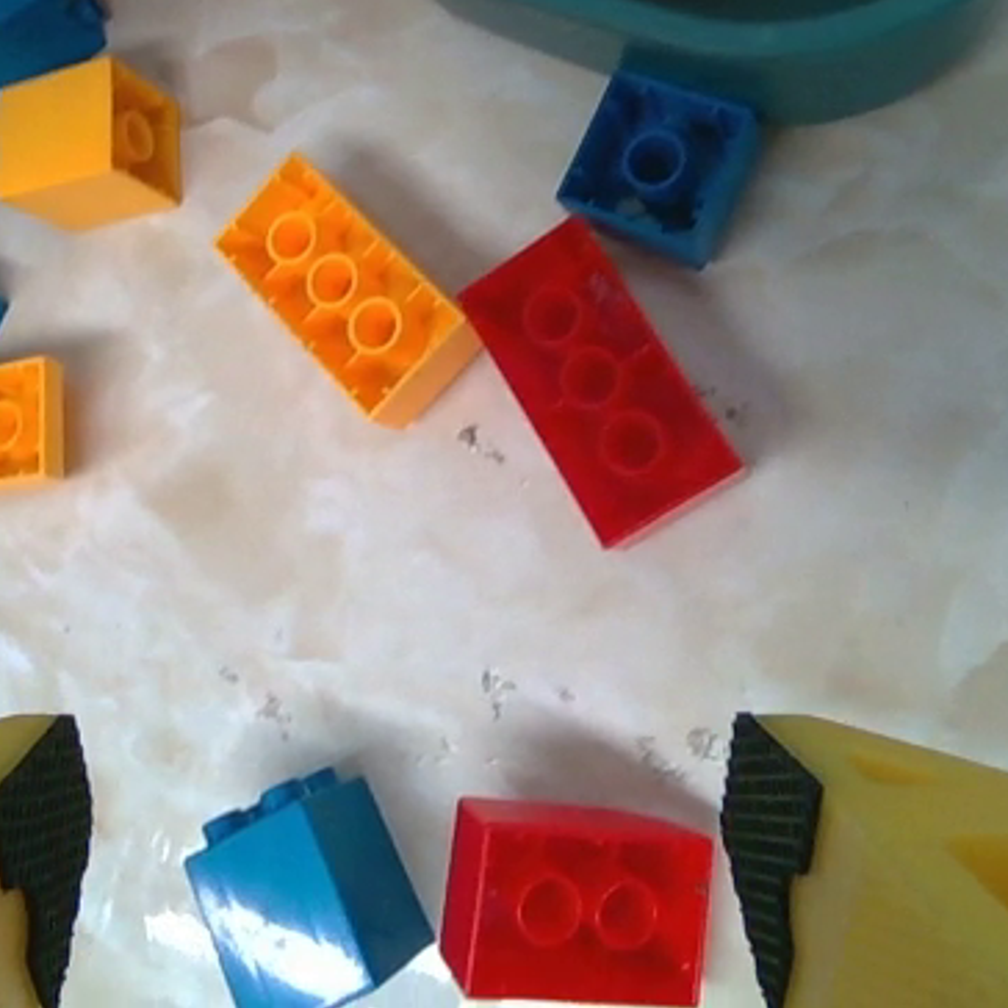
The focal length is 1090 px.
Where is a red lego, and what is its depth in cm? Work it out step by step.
Pixel: (632, 441)
Endpoints: (522, 252), (675, 510)
Size in the image = √((675 - 522)² + (510 - 252)²) = 300 px
Physical size ≈ 6.3 cm
Depth = focal length × physical size / size in the image = 1090 × 6.3 / 300 = 22.9 cm
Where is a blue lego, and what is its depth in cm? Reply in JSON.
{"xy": [9, 12], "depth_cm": 29.7}
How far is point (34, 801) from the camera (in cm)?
8.2
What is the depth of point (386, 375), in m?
0.249
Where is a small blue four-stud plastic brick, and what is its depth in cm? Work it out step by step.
Pixel: (306, 898)
Endpoints: (214, 937), (397, 856)
Size in the image = √((397 - 214)² + (937 - 856)²) = 200 px
Physical size ≈ 4.2 cm
Depth = focal length × physical size / size in the image = 1090 × 4.2 / 200 = 22.9 cm
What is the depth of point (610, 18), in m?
0.190
